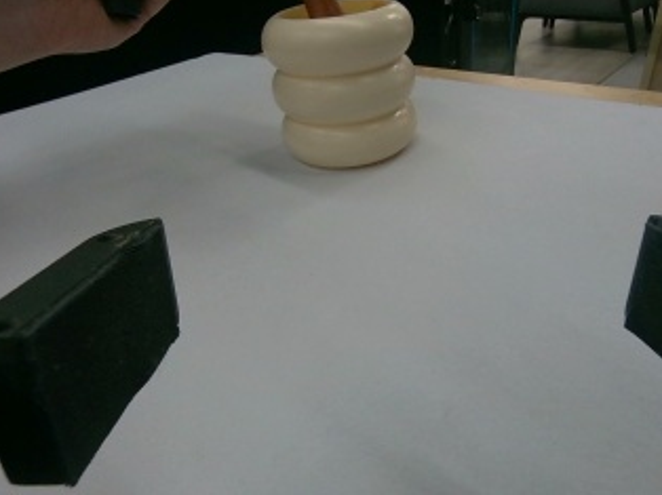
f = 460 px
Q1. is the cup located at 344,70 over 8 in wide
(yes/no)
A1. no

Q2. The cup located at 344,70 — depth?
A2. 0.288 m

